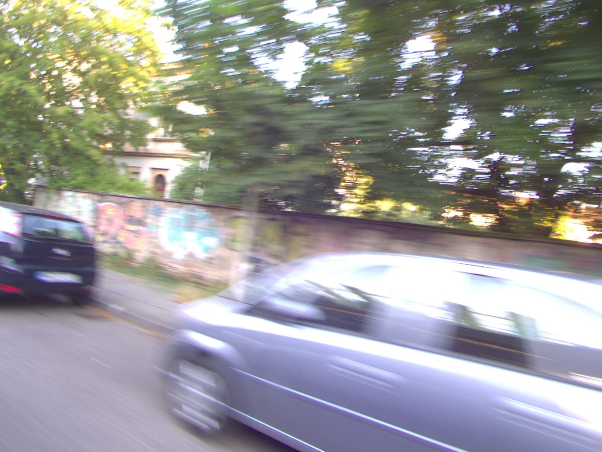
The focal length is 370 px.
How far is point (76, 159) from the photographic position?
56.0 feet

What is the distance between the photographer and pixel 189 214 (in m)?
10.1

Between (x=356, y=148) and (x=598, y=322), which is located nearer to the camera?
(x=598, y=322)

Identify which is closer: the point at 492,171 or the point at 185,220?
the point at 492,171

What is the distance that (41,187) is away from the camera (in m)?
14.3

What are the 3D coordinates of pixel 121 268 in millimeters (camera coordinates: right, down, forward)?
(-5194, 1187, 10788)

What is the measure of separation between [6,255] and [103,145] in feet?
56.2

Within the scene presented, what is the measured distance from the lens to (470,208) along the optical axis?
12.0 m

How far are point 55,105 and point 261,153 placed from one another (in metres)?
12.7

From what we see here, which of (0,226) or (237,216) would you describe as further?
(237,216)

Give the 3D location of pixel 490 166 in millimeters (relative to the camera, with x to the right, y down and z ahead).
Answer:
(3774, -1141, 7389)

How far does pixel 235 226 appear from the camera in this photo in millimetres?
9173

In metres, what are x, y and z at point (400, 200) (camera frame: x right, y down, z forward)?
(1.60, -0.40, 5.97)

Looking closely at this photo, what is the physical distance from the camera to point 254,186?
628 centimetres

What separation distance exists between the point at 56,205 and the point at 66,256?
970cm

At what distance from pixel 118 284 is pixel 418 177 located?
22.7ft

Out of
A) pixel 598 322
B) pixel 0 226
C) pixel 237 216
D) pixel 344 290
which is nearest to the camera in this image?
pixel 598 322

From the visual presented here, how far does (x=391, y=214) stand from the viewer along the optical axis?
57.7ft

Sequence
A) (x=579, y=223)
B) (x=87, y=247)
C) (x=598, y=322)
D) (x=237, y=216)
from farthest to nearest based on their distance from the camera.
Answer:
(x=579, y=223), (x=237, y=216), (x=87, y=247), (x=598, y=322)

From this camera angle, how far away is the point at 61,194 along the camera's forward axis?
537 inches

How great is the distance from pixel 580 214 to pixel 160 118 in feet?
40.2

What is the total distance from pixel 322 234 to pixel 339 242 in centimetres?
46

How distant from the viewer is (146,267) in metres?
10.3
